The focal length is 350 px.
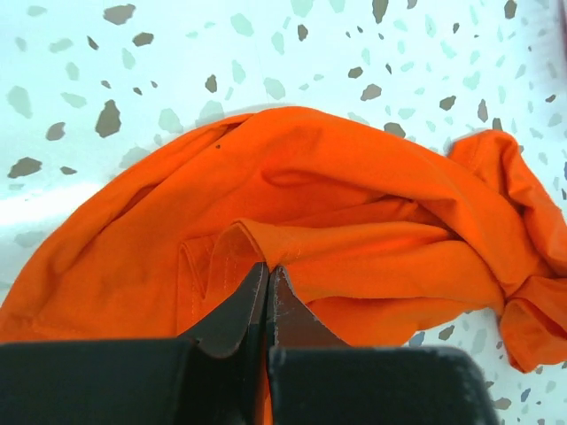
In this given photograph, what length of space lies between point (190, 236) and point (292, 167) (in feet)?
0.285

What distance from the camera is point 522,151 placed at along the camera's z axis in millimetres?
332

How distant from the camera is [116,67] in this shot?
22.7 cm

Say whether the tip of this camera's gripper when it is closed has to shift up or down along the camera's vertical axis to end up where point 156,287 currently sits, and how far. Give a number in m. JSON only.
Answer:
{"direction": "down", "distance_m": 0.025}

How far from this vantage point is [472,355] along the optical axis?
1.064 feet

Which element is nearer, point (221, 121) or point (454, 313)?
point (221, 121)

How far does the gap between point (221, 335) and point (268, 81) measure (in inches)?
8.70

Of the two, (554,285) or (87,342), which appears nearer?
(87,342)

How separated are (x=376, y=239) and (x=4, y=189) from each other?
0.801 feet

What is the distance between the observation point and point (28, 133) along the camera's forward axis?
0.703ft

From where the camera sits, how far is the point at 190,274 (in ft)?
0.783

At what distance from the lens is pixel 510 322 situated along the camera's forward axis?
0.318m

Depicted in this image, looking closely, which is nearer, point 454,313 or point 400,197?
point 400,197

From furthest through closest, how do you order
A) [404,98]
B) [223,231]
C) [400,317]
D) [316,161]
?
[404,98], [400,317], [316,161], [223,231]

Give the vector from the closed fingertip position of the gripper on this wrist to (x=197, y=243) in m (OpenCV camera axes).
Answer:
(-0.055, -0.005, 0.090)

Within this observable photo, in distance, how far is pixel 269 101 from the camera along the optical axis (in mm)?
258

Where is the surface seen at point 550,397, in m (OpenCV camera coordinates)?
(0.272, 0.190, 0.356)

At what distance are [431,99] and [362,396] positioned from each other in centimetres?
31.6

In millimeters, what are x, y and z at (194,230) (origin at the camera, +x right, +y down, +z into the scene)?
(-66, 11, 240)

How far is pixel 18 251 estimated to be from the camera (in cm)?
21.5

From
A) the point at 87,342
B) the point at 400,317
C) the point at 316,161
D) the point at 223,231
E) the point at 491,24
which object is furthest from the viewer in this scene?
the point at 491,24

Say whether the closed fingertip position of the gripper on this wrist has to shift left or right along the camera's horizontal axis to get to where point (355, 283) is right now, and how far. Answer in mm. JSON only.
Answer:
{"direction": "right", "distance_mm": 54}

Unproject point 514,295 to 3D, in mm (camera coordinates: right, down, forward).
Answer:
(201, 71, 305)

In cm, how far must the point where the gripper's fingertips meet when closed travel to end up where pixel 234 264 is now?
9.1

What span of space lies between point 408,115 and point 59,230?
274 mm

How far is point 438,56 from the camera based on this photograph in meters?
0.300

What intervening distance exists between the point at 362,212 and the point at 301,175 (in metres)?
0.057
